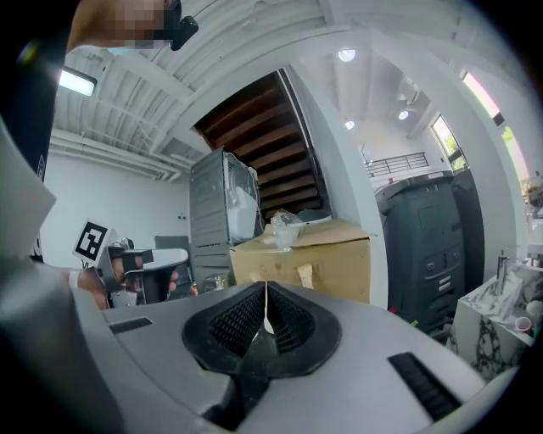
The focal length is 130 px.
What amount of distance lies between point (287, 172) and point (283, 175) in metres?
0.074

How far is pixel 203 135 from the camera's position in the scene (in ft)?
4.861

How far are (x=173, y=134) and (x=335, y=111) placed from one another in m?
1.886

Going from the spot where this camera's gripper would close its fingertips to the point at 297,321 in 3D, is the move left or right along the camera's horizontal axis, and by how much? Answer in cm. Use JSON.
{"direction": "right", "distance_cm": 2.5}

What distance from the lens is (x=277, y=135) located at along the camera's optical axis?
1512 mm

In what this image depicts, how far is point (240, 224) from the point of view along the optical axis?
3.154 feet

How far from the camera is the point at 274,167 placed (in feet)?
6.352

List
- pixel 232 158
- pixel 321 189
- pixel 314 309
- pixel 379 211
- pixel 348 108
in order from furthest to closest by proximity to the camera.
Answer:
1. pixel 348 108
2. pixel 321 189
3. pixel 232 158
4. pixel 379 211
5. pixel 314 309

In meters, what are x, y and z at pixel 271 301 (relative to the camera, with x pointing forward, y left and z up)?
(0.098, 0.000, -0.073)

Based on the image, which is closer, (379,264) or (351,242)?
(351,242)

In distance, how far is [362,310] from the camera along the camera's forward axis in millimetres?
54

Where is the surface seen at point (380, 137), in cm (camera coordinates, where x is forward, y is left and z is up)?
(281.7, -333.8, 240.8)

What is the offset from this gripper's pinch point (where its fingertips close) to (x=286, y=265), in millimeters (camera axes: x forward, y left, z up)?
(295, -57, -108)

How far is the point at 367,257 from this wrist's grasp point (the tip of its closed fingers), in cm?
34.8

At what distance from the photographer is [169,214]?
2.052 m

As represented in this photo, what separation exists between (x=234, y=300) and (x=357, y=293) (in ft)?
1.384

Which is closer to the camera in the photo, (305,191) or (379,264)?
(379,264)

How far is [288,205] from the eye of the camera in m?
2.459

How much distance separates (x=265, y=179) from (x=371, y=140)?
3.699 meters

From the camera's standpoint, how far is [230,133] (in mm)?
1541

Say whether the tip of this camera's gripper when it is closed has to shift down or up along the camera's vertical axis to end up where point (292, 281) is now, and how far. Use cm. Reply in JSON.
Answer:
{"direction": "down", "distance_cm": 16.3}

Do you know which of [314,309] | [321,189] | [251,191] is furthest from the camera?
[321,189]

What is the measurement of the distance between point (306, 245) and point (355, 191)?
1.291 ft

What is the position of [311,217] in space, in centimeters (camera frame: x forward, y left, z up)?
(135.0, -44.3, -0.9)

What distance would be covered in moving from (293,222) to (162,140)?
2.059 metres

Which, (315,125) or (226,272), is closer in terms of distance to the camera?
(226,272)

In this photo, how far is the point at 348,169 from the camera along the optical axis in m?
0.556
